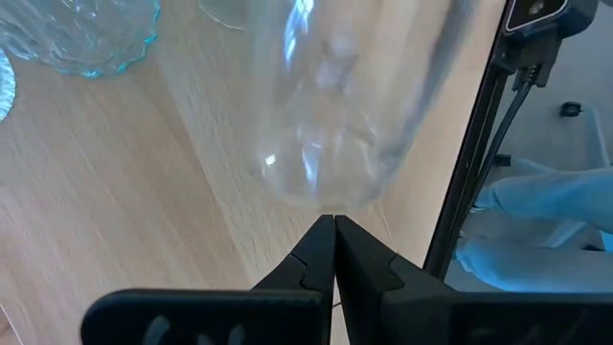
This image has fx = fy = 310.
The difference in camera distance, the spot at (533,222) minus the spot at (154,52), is 102.6 centimeters.
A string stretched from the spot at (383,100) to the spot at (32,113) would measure 19.9 centimeters.
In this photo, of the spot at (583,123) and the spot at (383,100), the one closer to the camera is the spot at (383,100).
